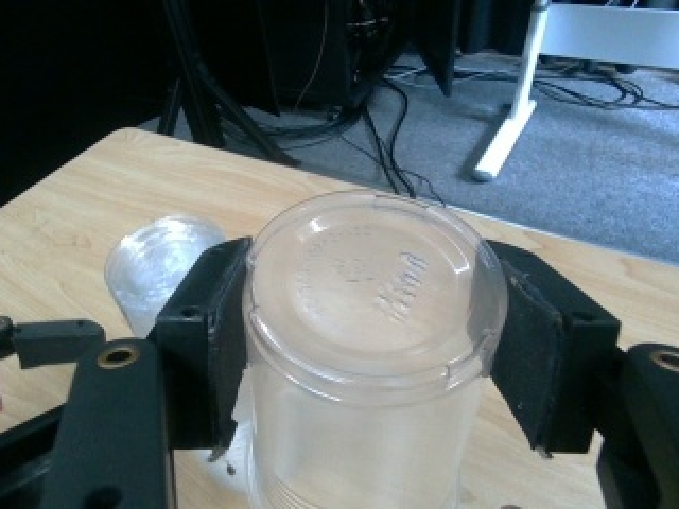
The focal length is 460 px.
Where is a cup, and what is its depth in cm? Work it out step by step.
Position in the image: (151, 259)
Edge pixels: (119, 305), (189, 217)
Size in the image = √((189 - 119)² + (305 - 217)²) = 112 px
True size ≈ 4.6 cm
Distance = focal length × true size / size in the image = 460 × 4.6 / 112 = 18.9 cm
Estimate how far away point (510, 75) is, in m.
1.846
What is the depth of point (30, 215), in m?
0.529
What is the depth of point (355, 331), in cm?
7.4
